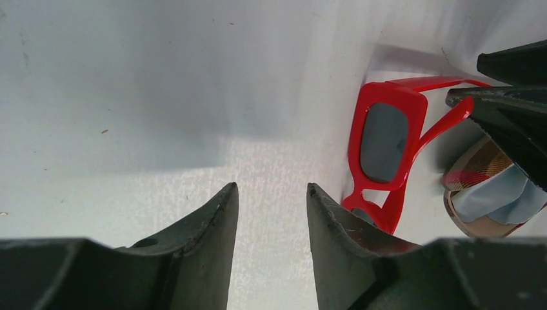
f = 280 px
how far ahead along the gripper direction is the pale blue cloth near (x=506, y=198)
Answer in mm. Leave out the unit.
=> 42
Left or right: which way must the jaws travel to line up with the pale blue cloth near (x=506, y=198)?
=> right
